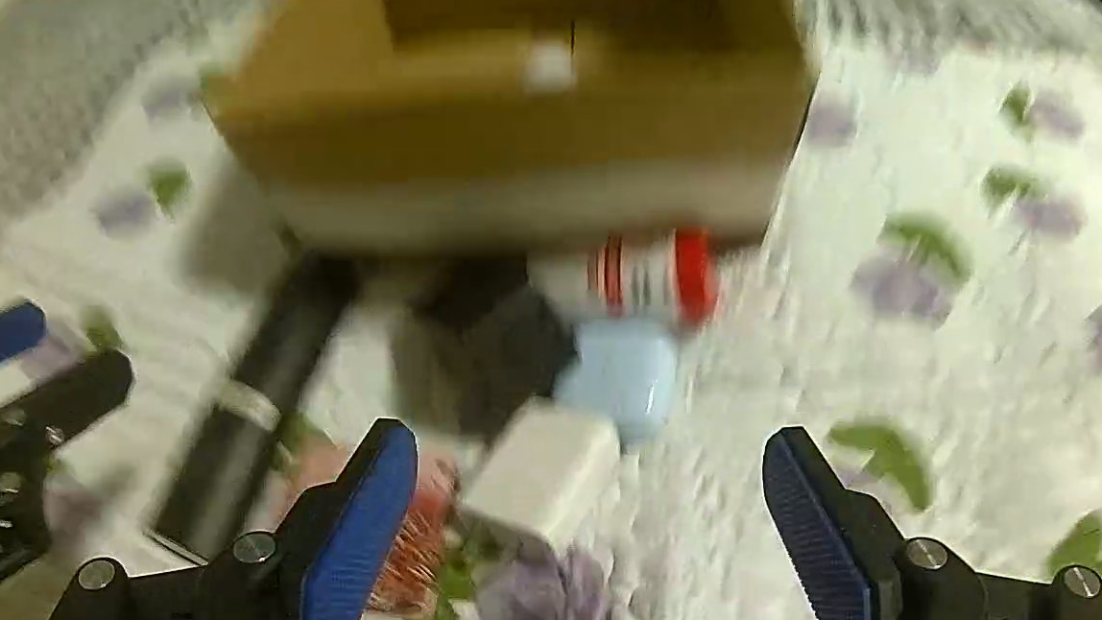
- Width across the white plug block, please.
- Probably around 40 mm.
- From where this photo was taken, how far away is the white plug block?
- 189 mm from the camera.
